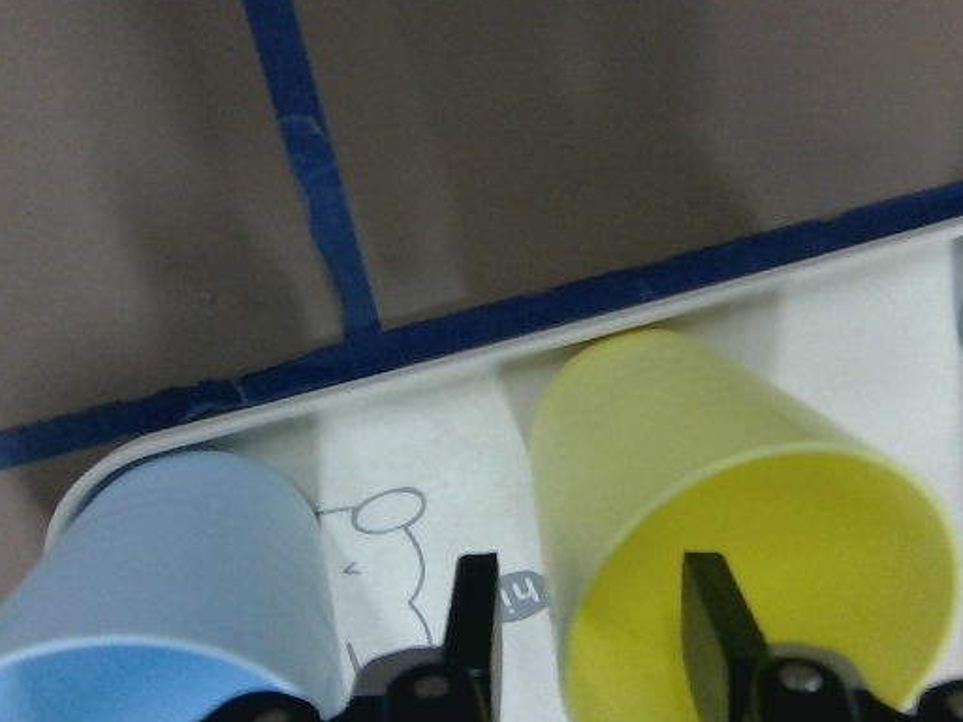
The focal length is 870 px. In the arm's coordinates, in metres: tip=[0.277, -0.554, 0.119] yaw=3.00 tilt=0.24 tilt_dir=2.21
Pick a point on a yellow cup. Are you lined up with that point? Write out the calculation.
Yellow cup: at (666, 454)
Going straight down, the gripper lands at: (527, 440)
Error right in the picture ≈ 0.014 m
Error up in the picture ≈ 0.029 m
Picture right, in the arm's axes = (cos(yaw), sin(yaw)) = (cos(3.00), sin(3.00)) = (-0.990, 0.141)
Picture up, in the arm's axes = (-sin(yaw), cos(yaw)) = (-0.141, -0.990)
Move = error right × picture right + error up × picture up = 0.014 × (-0.990, 0.141) + 0.029 × (-0.141, -0.990) = (-0.018, -0.027) m
Goal = tip + move = (0.277, -0.554) + (-0.018, -0.027) = (0.259, -0.581) m
Length of the move = √((-0.018)² + (-0.027)²) = 0.032 m
Lined up (within 0.02 m)? 0.032 ≥ 0.02, so no
